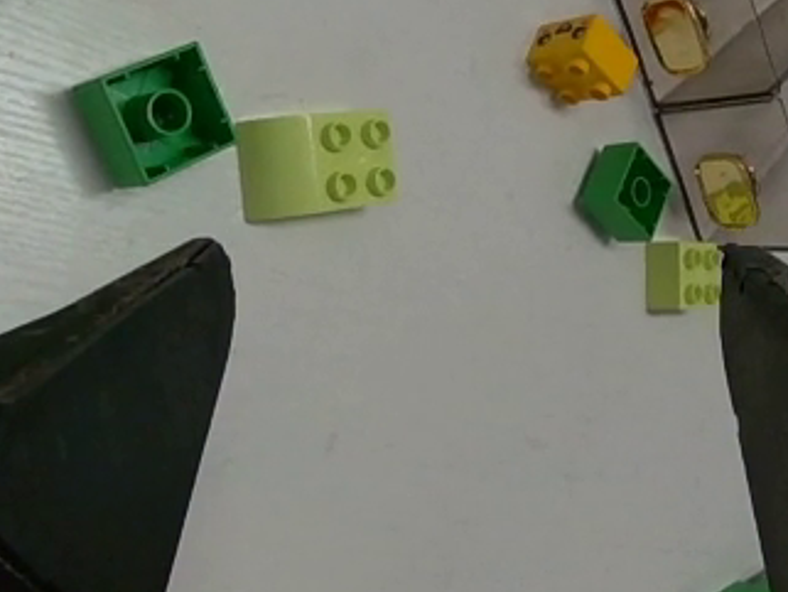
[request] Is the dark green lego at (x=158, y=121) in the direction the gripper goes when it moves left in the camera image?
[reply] yes
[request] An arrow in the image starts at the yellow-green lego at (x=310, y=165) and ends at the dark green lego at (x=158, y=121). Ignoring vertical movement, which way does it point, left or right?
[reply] left
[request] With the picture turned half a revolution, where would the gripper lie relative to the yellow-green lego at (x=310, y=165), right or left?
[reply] left
